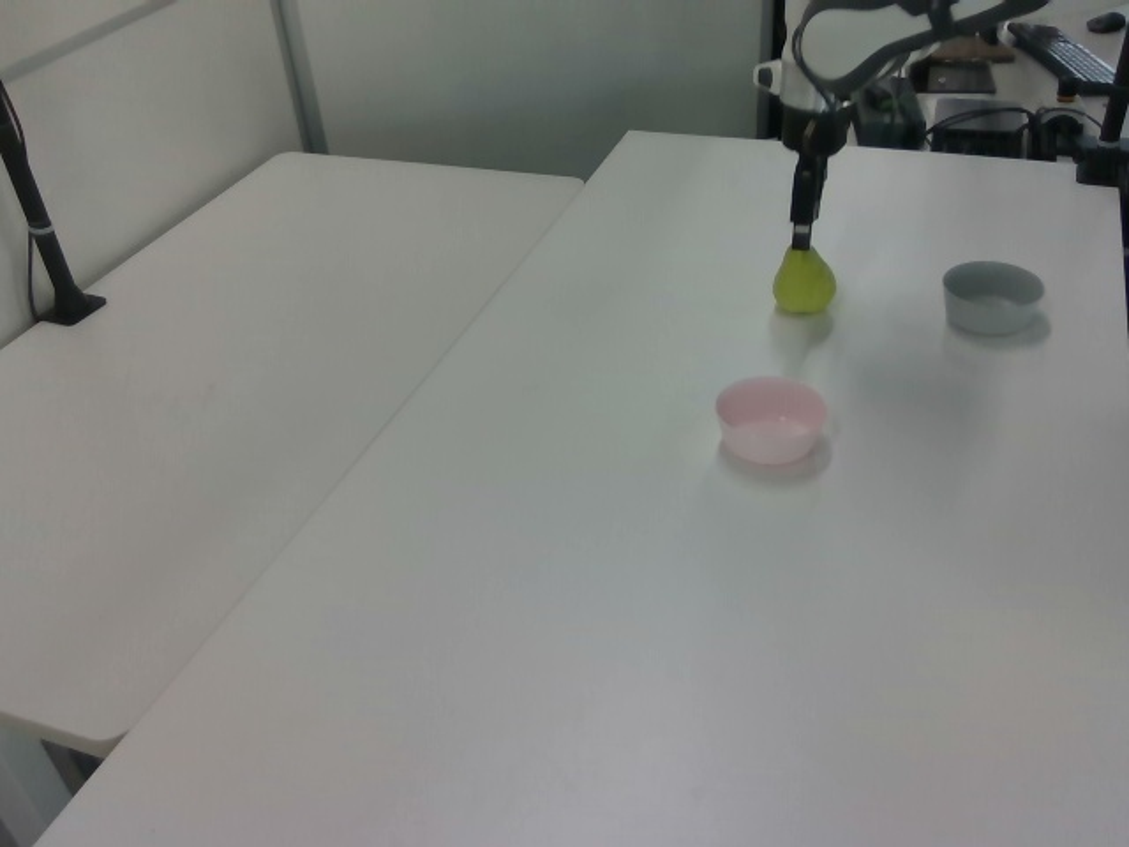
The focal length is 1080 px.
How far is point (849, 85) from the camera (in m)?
1.073
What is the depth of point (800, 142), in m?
1.239
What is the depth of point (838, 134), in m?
1.234
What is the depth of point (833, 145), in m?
1.238
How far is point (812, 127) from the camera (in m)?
1.224
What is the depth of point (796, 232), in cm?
128.0
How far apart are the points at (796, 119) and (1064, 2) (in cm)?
33.6
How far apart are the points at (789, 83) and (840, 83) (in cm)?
14.3
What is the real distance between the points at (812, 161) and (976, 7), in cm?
30.2
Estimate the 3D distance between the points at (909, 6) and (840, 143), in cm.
25.4
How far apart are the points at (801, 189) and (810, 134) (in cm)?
6.2
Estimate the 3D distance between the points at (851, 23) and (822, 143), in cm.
21.1
